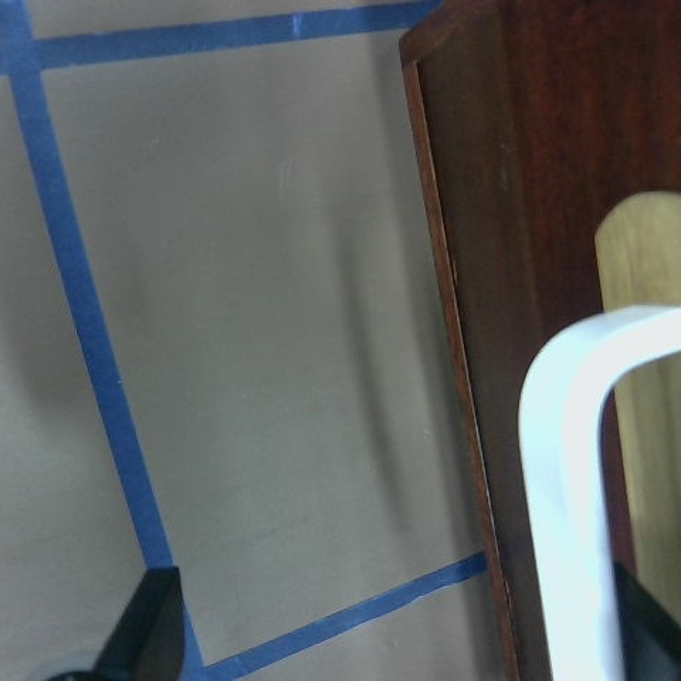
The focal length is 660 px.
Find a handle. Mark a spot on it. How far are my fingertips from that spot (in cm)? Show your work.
Where the fingertips would meet: pixel (376, 579), depth ≈ 16.0 cm
Handle: pixel (571, 484), depth ≈ 13.0 cm
Ahead = object depth - fingertip depth = 13.0 - 16.0 = -3.0 cm
Right of the fingertips ≈ 3.6 cm
Down from the fingertips ≈ -3.0 cm
Total distance = sqrt(ahead^2 + right^2 + down^2) = sqrt((-3.0)^2 + 3.6^2 + (-3.0)^2) = 5.6 cm
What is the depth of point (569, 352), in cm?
13.5
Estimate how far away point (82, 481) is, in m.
0.24
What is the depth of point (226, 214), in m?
0.25
